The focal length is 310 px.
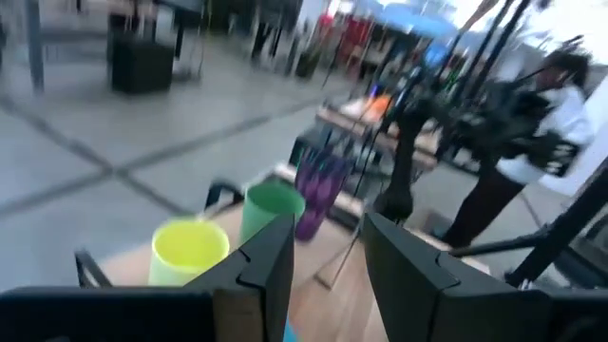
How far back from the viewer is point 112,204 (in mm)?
1999

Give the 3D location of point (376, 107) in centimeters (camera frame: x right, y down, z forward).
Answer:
(55.6, -51.9, 242.9)

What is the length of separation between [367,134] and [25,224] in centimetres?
200.8

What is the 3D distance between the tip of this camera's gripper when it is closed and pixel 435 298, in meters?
0.052

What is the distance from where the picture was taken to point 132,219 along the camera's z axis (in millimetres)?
1935

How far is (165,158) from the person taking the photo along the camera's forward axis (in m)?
2.638

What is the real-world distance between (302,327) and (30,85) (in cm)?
369.3

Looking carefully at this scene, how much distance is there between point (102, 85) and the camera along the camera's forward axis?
3.469 meters

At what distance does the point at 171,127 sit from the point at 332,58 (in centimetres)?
307.4

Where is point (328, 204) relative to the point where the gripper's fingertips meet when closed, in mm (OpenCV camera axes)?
(29, 37, 443)

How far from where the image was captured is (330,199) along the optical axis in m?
0.544

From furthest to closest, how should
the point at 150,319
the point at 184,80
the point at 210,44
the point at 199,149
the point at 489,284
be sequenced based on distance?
the point at 210,44
the point at 184,80
the point at 199,149
the point at 489,284
the point at 150,319

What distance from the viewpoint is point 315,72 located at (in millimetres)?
5352

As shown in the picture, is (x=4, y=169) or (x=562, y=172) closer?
(x=562, y=172)

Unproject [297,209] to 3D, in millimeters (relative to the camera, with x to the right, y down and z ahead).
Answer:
(-12, 52, 450)

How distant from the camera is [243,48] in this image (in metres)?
5.576

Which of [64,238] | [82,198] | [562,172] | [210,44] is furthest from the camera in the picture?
[210,44]

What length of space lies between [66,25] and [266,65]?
3.092m

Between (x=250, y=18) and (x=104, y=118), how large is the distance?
332.8cm

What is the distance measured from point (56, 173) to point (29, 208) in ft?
1.293

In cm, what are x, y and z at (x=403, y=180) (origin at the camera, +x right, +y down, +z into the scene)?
(26.5, 1.8, 84.1)

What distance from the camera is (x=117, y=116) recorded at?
300.1cm

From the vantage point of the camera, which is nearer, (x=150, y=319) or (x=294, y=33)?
(x=150, y=319)

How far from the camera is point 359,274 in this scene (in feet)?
2.509

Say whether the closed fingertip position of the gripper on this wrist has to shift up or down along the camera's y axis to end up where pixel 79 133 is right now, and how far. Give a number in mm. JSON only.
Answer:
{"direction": "up", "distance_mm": 355}

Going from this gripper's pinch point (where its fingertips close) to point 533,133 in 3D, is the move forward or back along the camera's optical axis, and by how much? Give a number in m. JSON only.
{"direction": "forward", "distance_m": 0.380}

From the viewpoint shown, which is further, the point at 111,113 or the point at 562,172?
the point at 111,113
